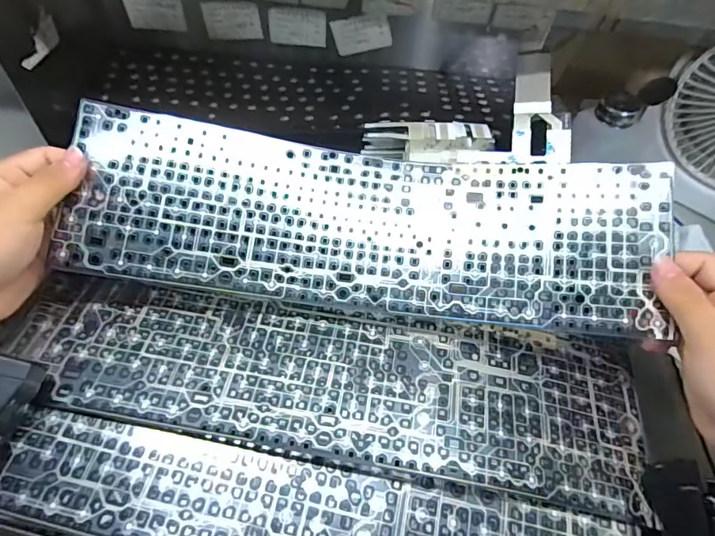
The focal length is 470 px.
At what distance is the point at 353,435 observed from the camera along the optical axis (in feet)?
0.987

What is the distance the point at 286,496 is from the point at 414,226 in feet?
0.658

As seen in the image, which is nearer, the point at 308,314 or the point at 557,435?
the point at 557,435

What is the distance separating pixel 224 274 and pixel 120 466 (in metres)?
0.135

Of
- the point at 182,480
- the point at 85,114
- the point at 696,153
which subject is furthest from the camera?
the point at 696,153

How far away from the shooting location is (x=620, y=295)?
31.0 centimetres

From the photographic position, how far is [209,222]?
0.341 m

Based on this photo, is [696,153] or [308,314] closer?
[308,314]

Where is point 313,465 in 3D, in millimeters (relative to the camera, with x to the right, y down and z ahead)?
(-27, 125, 300)

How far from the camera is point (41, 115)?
1.362ft

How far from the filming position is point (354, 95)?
47.3 cm

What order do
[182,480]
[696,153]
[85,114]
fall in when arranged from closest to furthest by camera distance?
[182,480] → [85,114] → [696,153]

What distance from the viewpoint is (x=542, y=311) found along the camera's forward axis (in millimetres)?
320

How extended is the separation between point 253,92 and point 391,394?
34.1 centimetres

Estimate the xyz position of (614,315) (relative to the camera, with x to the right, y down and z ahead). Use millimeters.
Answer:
(172, 32, 308)

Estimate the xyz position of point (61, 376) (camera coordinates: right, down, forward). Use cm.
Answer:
(-20.0, 7.3, 32.2)

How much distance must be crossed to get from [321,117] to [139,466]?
0.325 metres

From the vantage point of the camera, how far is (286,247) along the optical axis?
34.7 centimetres

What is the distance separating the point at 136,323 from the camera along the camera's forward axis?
347mm

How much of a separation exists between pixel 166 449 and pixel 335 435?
107 mm

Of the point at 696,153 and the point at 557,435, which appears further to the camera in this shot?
the point at 696,153

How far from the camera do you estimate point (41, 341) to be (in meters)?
0.337

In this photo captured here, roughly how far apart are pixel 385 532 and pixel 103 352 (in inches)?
8.82
